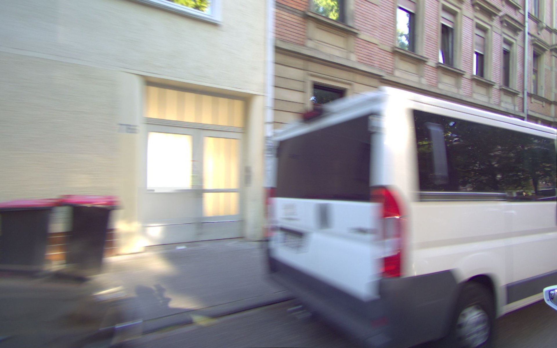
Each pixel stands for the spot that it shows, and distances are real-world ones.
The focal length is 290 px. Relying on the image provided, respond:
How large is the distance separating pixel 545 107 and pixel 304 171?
18030 mm

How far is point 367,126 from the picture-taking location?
2.03m

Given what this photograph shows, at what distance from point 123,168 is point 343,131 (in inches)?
164

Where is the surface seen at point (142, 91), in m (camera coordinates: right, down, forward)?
(-2.65, -1.57, 5.50)

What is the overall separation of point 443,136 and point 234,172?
546 cm

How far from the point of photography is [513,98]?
12.7 metres

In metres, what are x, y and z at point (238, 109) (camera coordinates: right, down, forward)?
(-1.02, -1.55, 6.94)

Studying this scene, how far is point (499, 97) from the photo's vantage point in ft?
39.5

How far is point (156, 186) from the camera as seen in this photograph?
5.61m

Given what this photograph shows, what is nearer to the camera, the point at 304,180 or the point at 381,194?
the point at 381,194

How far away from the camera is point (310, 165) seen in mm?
2755

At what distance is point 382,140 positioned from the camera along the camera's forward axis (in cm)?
198

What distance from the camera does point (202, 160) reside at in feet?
19.8

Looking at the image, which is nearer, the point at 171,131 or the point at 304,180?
the point at 304,180

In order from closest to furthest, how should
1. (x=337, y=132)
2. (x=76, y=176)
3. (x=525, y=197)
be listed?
(x=337, y=132) → (x=525, y=197) → (x=76, y=176)

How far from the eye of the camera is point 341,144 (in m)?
2.45

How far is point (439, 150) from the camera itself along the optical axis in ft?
6.82

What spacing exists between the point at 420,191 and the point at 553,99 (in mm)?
18555

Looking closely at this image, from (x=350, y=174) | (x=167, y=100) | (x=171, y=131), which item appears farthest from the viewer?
(x=167, y=100)

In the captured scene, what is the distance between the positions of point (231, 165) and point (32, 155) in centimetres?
392

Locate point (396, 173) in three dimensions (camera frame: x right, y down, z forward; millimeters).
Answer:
(795, -14, 1968)

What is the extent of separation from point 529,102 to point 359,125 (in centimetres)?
1642

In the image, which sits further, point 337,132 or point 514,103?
point 514,103
